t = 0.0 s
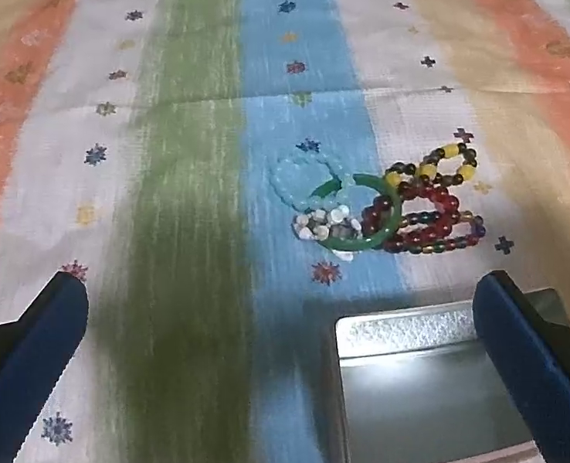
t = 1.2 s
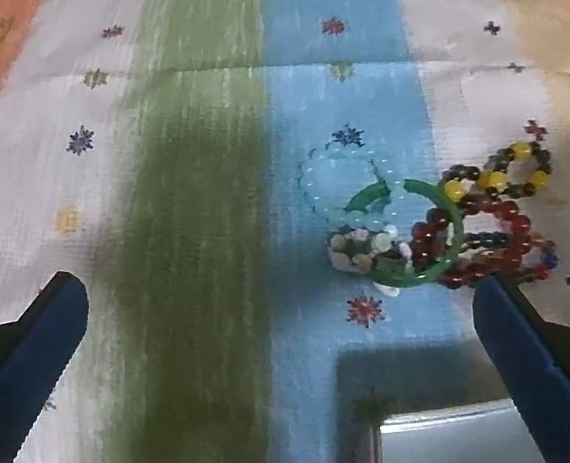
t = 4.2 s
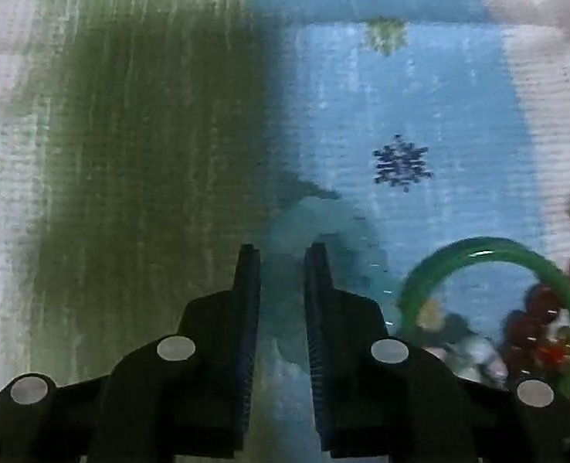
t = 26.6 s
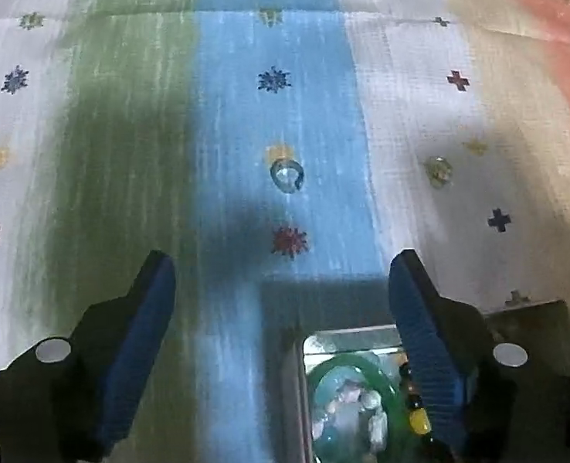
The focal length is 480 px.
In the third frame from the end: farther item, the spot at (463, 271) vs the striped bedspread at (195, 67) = striped bedspread at (195, 67)
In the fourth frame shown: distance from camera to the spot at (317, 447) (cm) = 23.0
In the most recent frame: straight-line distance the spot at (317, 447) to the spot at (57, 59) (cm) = 30.0
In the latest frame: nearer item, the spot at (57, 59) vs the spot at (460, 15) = spot at (57, 59)
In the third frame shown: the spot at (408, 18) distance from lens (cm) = 19.5
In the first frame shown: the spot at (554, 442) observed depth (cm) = 7.1
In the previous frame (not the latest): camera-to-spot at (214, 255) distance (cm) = 16.8
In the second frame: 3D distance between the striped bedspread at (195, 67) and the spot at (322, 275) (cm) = 18.5
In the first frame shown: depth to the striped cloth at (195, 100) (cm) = 43.2
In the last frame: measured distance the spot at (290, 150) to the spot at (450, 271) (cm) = 12.7
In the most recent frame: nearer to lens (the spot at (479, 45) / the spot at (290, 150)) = spot at (290, 150)
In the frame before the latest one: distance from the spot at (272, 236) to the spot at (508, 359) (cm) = 10.2
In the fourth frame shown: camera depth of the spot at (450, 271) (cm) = 28.3
